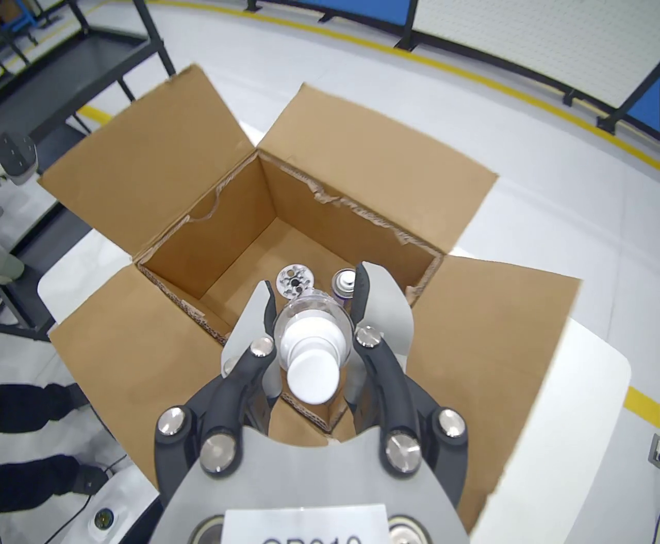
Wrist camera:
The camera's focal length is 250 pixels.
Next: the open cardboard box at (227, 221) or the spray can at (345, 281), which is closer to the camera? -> spray can
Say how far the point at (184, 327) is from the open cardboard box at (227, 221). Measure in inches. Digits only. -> 7.4
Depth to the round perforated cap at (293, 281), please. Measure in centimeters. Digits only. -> 39.1
